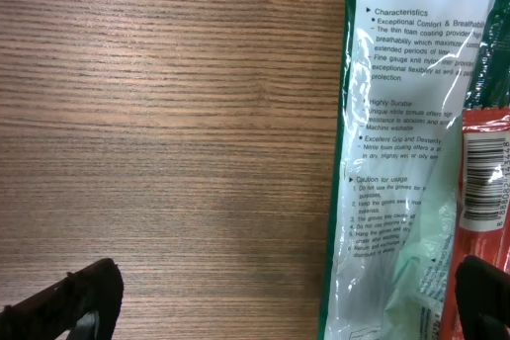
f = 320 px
[request] Measuring sideways from the package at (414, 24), which edge of the frame, left or right, could a ruler reach only in the longest distance? Answer in JSON.
[reply] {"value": "left"}
[request] If the gripper and the red pack were listed in the camera's left-to-right order, would the red pack come first? Answer in JSON.
[reply] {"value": "no"}
[request] If the package slid into the red pack, which way would the red pack get knocked from the camera's view, right or left? Answer in JSON.
[reply] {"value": "right"}
